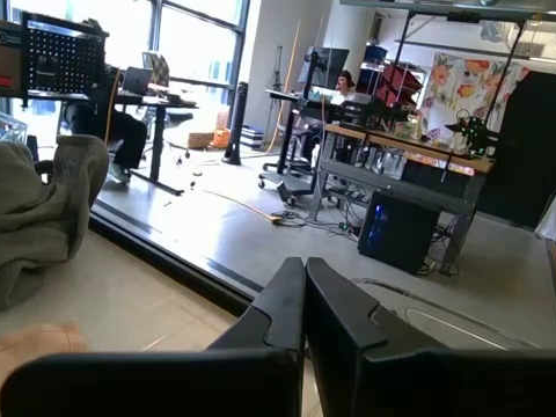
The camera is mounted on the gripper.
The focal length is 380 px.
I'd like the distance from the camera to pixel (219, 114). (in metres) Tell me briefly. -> Roughly 4.66 m from the viewpoint.
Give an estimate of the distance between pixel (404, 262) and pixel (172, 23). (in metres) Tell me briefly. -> Straight line: 3.23 m.
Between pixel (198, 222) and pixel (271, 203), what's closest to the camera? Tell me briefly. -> Pixel (198, 222) is closest.
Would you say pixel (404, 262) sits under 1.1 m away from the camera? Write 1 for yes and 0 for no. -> 0
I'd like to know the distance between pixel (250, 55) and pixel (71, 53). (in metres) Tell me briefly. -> The distance is about 2.65 m.
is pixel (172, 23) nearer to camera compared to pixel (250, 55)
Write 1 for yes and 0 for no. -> 1
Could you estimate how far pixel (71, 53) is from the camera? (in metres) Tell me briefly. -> 2.20 m, roughly.
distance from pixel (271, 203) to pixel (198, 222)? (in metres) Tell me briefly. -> Around 0.89 m, point to point.
